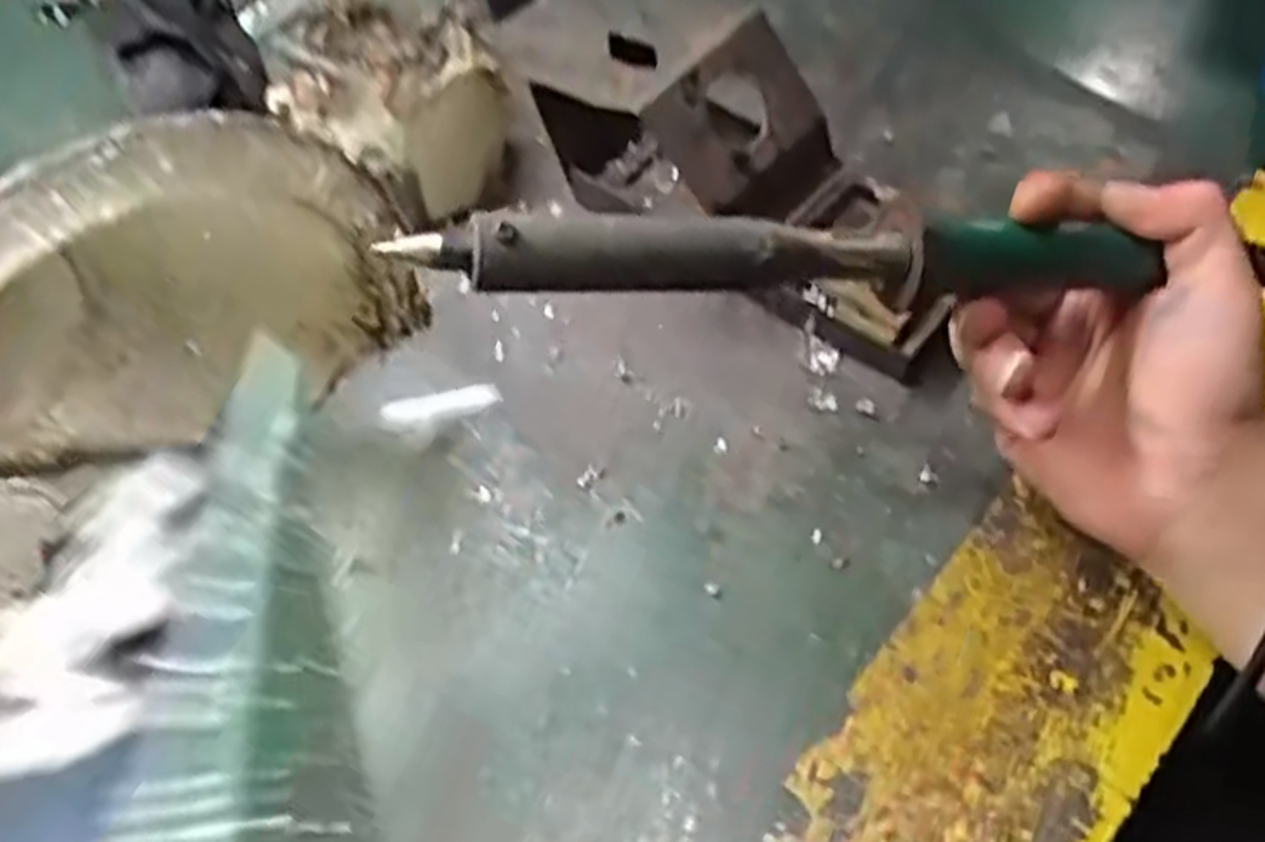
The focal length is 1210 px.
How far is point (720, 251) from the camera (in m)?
0.33
